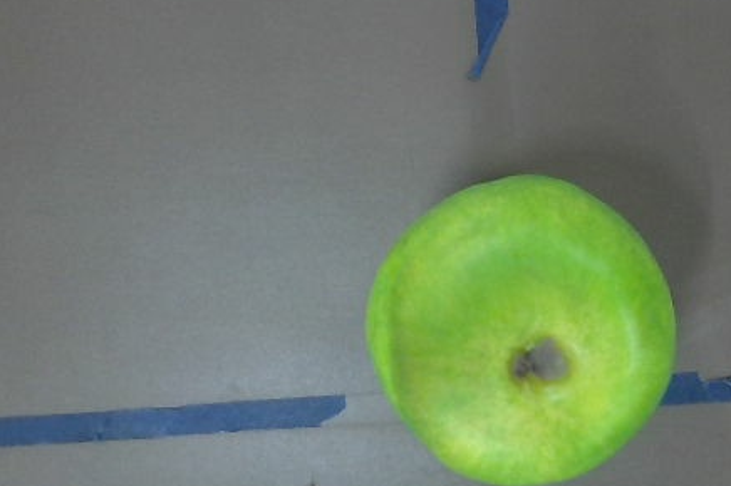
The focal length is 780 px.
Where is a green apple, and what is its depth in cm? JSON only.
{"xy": [518, 322], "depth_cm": 18.4}
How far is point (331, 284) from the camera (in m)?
0.240
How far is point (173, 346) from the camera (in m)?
0.247
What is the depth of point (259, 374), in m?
0.245
